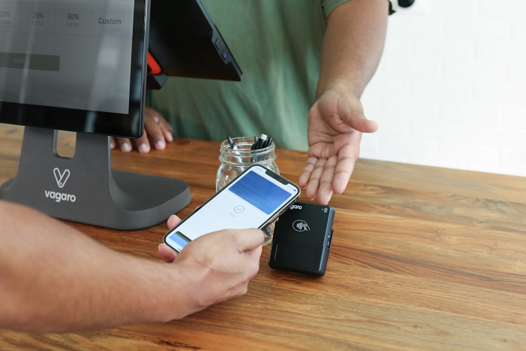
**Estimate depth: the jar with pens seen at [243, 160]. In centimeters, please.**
92.9 cm

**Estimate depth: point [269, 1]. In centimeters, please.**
130.5 cm

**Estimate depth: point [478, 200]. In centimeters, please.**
101.4 cm

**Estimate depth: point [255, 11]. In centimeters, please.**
132.2 cm

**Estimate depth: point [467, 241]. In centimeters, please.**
90.3 cm

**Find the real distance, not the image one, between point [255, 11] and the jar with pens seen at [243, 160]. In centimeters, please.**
47.8 cm

